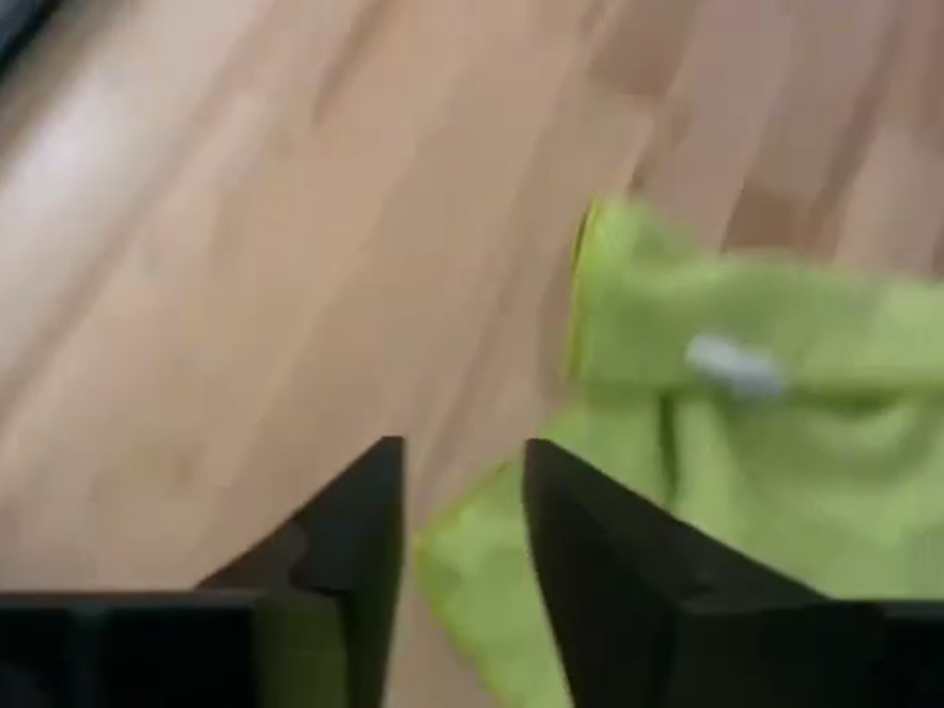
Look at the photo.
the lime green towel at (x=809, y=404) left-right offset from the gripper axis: 0.140 m to the right
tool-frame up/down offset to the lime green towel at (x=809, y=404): 0.044 m down
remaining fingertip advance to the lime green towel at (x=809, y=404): 0.127 m
